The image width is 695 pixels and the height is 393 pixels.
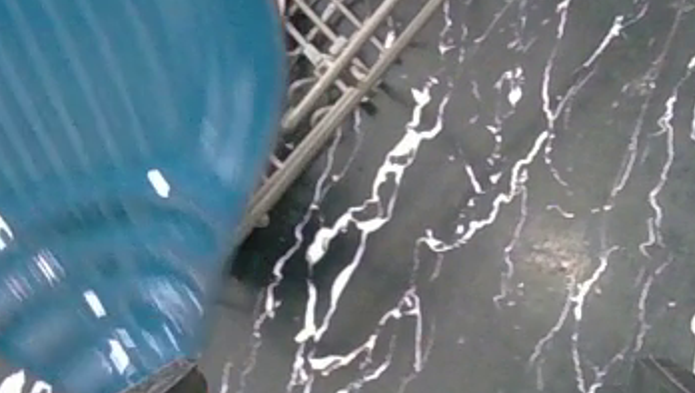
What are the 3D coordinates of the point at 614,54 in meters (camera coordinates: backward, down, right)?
(-0.389, -0.064, 0.121)

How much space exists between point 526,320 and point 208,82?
19.7cm

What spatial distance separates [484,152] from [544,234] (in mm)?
57

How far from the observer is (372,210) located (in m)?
0.45

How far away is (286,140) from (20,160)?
252 mm

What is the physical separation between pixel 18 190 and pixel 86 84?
0.04m

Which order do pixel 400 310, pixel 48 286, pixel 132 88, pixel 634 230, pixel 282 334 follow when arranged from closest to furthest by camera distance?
pixel 132 88 → pixel 48 286 → pixel 634 230 → pixel 400 310 → pixel 282 334

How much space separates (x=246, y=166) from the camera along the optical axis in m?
0.24

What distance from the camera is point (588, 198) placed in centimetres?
37.2

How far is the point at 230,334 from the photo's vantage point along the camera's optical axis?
0.49m

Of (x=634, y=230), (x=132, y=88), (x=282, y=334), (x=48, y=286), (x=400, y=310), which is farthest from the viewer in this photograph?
(x=282, y=334)

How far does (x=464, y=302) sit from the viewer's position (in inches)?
15.61

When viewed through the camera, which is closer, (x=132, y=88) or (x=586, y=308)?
(x=132, y=88)

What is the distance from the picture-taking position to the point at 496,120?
1.374ft

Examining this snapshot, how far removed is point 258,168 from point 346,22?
0.963ft

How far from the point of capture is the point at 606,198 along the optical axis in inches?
14.43

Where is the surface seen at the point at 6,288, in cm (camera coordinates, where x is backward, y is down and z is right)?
(-27.4, 2.9, -10.4)

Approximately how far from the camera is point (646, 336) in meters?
0.33

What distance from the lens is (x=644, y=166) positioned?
1.182ft

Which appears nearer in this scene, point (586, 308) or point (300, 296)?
point (586, 308)

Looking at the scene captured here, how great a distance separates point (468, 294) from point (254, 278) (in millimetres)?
144

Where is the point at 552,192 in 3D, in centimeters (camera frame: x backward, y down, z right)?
(-38.5, -0.2, 9.3)

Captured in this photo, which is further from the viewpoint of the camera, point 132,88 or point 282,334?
point 282,334
